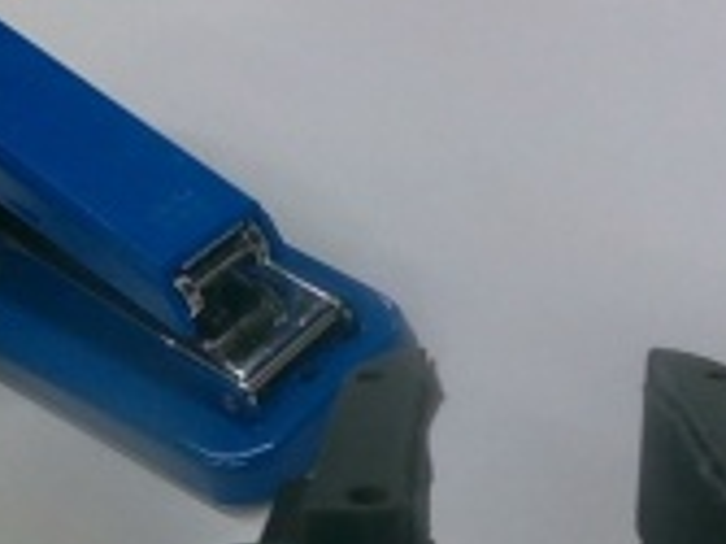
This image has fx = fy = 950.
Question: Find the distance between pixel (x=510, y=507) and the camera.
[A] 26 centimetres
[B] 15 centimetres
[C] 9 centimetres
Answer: [B]

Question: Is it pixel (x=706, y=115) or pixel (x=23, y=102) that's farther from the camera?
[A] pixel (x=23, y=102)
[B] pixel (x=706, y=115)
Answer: [B]

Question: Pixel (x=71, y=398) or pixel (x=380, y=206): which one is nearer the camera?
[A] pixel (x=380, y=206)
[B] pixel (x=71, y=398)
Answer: [B]

